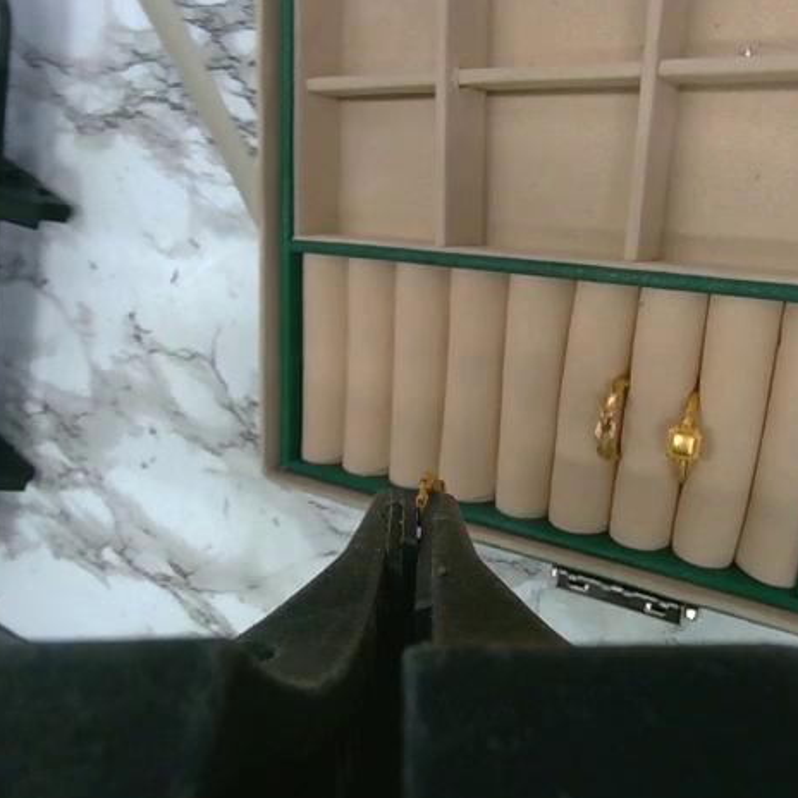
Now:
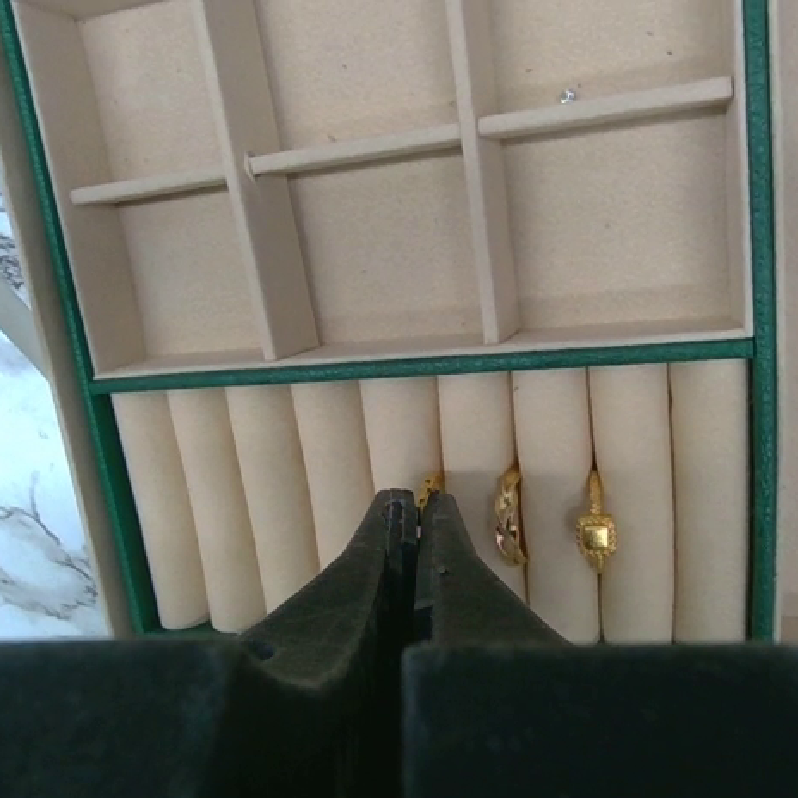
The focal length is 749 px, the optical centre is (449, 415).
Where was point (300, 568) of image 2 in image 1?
[424, 433]
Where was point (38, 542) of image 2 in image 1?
[210, 385]
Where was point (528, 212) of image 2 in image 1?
[689, 153]
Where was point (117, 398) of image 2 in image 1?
[308, 257]
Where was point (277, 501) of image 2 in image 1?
[419, 368]
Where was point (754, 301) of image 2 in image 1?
out of view
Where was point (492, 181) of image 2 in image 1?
[662, 120]
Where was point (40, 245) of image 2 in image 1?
[274, 121]
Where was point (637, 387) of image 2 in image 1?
[750, 320]
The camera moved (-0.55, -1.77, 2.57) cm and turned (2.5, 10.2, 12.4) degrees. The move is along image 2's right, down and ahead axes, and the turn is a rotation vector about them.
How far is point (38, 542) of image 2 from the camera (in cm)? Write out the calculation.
Match in image 1: (210, 385)
Lens distortion: small
With the camera's turn undone = (210, 385) rotated by (-2.5, -10.2, -12.4) degrees = (56, 488)
Parallax in y = 488 - 542 = -54 px
Pixels from centre = 488 - 415 = 73 px
Depth = (focal length * move down - pixels from centre * move ahead) / parallax = (749 * (-1.77) - 73 * 2.57) / (-54) = (-1325.73 - 187.61) / (-54) = -1513.34 / (-54) = 28.0 cm
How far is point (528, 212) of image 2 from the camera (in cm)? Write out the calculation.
Match in image 1: (689, 153)
Lens distortion: small
With the camera's turn undone = (689, 153) rotated by (-2.5, -10.2, -12.4) degrees = (492, 168)
Parallax in y = 168 - 212 = -44 px
Pixels from centre = 168 - 415 = -247 px
Depth = (focal length * move down - pixels from centre * move ahead) / parallax = (749 * (-1.77) - (-247) * 2.57) / (-44) = (-1325.73 - (-634.79)) / (-44) = -690.94 / (-44) = 15.7 cm
